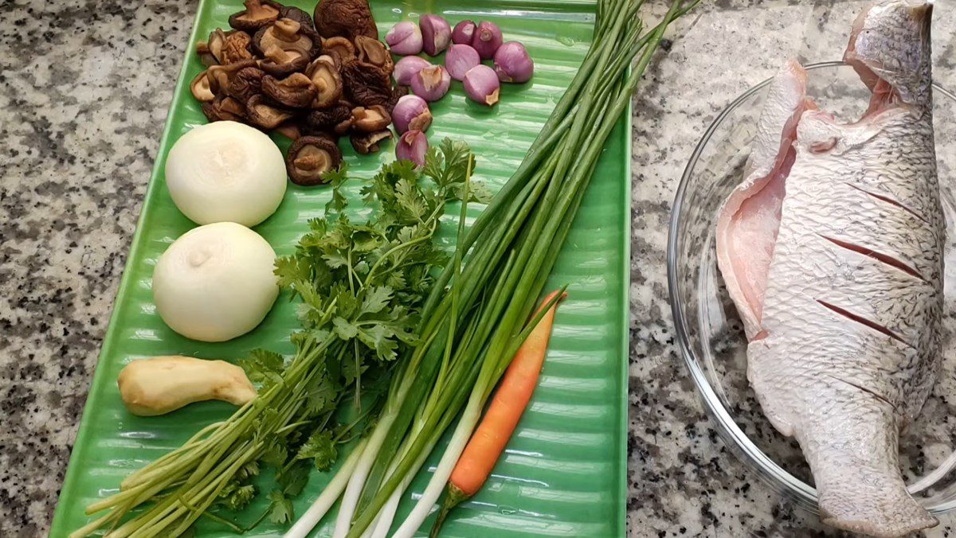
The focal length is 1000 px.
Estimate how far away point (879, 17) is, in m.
0.56
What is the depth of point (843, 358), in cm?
51.2
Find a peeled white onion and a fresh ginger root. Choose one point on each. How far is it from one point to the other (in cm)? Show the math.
Peeled white onion: at (215, 282), depth: about 54.8 cm
Fresh ginger root: at (181, 384), depth: about 53.7 cm
Difference in the image plane: about 5.7 cm
Depth difference = 54.8 - 53.7 = 1.1 cm
Total distance = sqrt(difference in the image plane^2 + depth difference^2) = sqrt(5.7^2 + 1.1^2) = 5.8 cm
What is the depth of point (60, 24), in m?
0.70
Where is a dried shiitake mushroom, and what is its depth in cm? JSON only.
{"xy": [286, 38], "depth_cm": 62.6}
